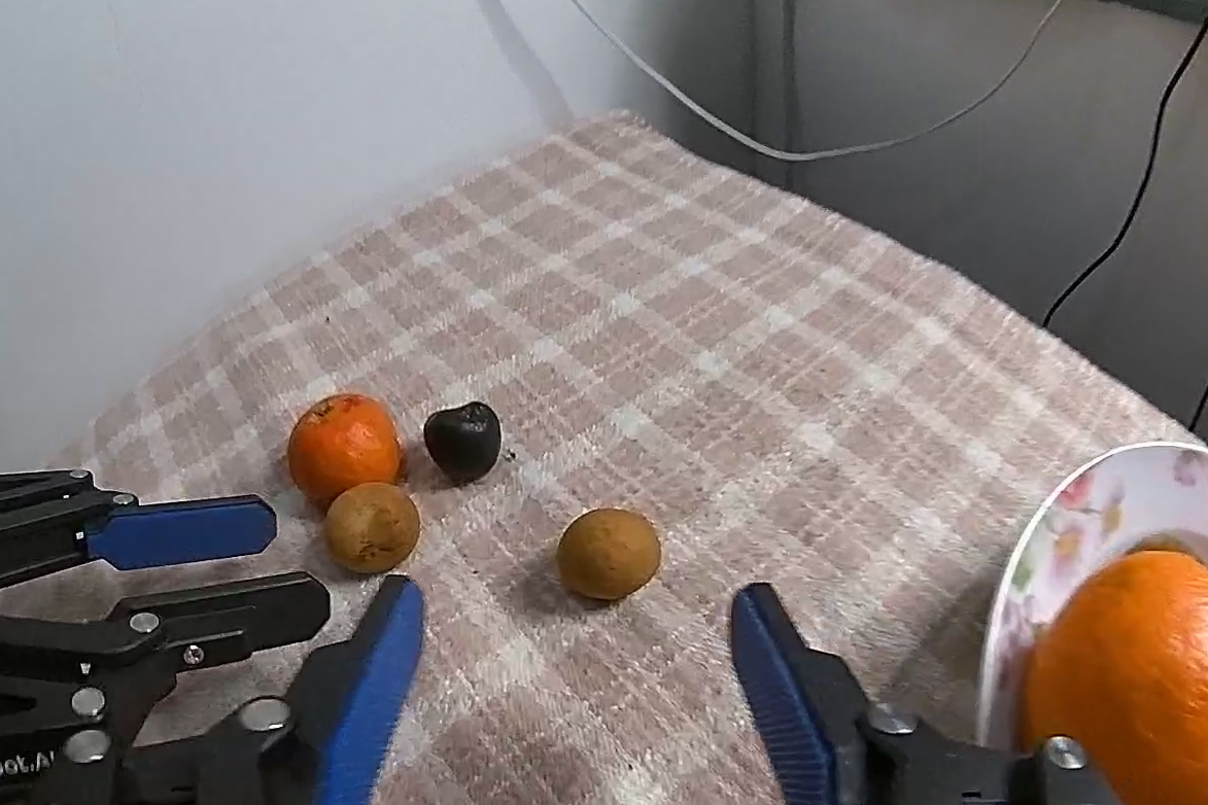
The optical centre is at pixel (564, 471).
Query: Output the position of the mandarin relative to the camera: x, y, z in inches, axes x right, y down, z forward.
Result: (-2.8, 0.2, 7.5)
